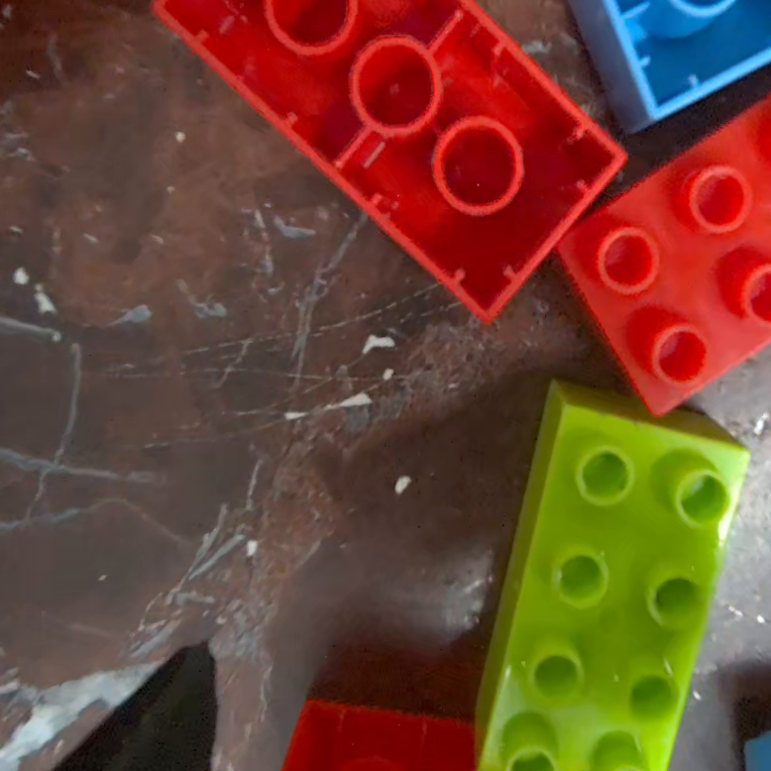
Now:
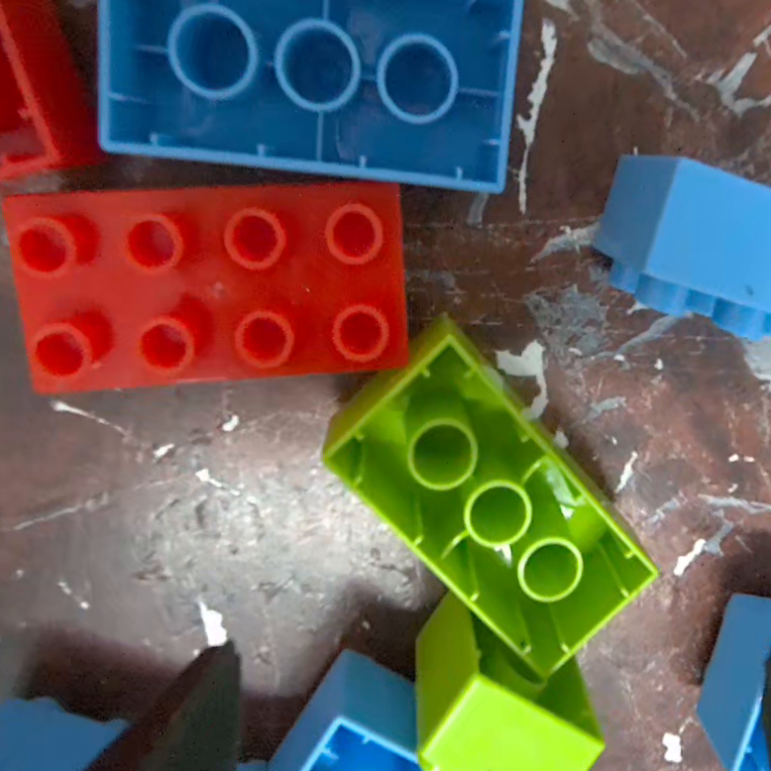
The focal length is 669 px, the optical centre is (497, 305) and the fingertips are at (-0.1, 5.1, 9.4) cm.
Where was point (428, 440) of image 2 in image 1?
out of view
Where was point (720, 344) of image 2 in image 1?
out of view
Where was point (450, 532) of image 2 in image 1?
out of view
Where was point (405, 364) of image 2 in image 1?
out of view
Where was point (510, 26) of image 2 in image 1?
out of view
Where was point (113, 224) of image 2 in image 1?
[678, 199]
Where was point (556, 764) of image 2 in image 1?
out of view
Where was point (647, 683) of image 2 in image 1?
out of view
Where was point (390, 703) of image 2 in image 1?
out of view
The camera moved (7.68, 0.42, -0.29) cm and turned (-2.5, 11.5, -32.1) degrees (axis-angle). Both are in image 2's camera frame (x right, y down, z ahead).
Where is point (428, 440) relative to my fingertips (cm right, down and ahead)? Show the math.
Same point in image 1: out of view, so can't triangulate
Depth by eye ≈ 13.0 cm
Right of the camera = (x - centre x) × depth / focal length = (428 - 497) × 13.0 / 669 = -1.3 cm
Down from the camera = (y - centre y) × depth / focal length = (440 - 305) × 13.0 / 669 = 2.6 cm
Offset = (right, down, depth) - fingertips = (-1.3, 2.6, 13.0) - (-0.1, 5.1, 9.4) = (-1.2, -2.5, 3.6) cm
Is that point where the fingertips would close? no
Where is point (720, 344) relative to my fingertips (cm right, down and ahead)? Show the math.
Same point in image 1: out of view, so can't triangulate
Depth by eye ≈ 15.1 cm
Right of the camera = (x - centre x) × depth / focal length = (720 - 497) × 15.1 / 669 = 5.0 cm
Down from the camera = (y - centre y) × depth / focal length = (344 - 305) × 15.1 / 669 = 0.9 cm
Offset = (right, down, depth) - fingertips = (5.0, 0.9, 15.1) - (-0.1, 5.1, 9.4) = (5.1, -4.2, 5.7) cm
Is that point where the fingertips would close? no
